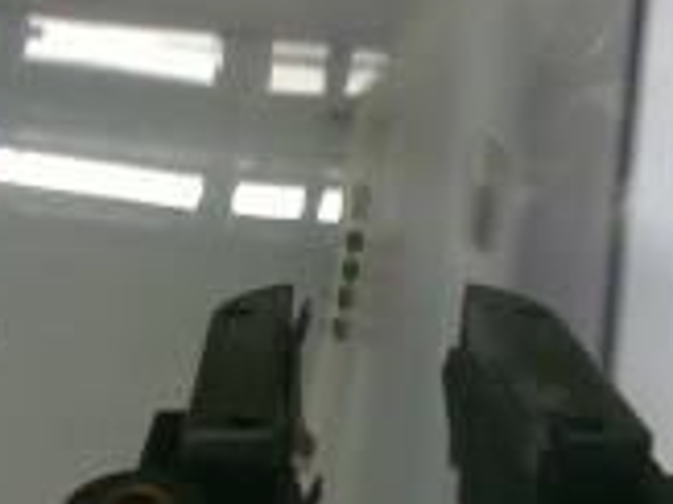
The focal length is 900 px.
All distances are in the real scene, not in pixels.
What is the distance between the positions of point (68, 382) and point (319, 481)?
6.1cm

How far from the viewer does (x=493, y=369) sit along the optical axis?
0.299 ft

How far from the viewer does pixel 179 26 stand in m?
0.218

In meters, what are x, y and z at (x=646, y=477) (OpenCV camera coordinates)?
(0.027, 0.019, 0.077)

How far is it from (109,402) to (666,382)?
0.401ft

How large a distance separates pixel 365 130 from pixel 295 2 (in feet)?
0.121

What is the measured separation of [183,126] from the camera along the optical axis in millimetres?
211

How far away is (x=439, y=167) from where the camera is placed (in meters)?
0.204

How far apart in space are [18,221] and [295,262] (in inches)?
2.57

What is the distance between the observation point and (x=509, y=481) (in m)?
0.083

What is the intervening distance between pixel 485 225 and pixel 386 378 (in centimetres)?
4.0

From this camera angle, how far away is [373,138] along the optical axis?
0.210m

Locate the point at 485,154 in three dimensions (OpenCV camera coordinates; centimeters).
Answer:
(3.2, -2.1, 20.2)

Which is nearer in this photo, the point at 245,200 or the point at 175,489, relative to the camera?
the point at 175,489

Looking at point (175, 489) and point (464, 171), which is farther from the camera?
point (464, 171)

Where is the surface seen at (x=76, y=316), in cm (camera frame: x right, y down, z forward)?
(-5.9, 1.5, 20.0)

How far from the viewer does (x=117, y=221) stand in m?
0.205

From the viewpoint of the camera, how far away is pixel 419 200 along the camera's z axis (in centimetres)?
20.3

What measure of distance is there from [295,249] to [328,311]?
0.016 metres

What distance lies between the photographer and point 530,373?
0.283ft
